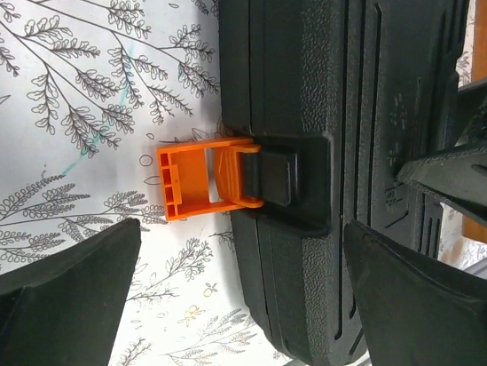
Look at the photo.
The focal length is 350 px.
Is the orange latch rightward of where the gripper currently is? (yes/no)
no
Along the tool's pointing axis, how far past the tip is the orange latch?
3.1 cm
